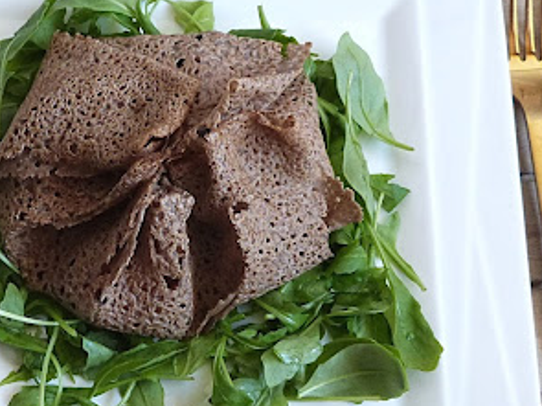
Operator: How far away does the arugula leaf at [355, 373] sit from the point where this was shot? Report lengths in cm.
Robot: 55.6 cm
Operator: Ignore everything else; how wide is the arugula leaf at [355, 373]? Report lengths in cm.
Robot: 2.2 cm
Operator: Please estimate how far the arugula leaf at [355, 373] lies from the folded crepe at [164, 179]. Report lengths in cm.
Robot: 9.7 cm
